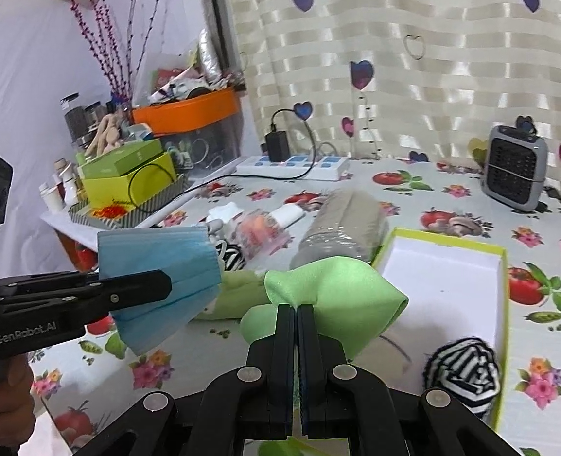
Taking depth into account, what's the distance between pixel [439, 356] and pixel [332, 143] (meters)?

0.58

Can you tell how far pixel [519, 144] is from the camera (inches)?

14

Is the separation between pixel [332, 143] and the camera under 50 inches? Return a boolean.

true

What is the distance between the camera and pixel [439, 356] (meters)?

0.21

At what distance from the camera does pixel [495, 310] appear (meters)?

0.25

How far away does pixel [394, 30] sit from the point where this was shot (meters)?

0.45

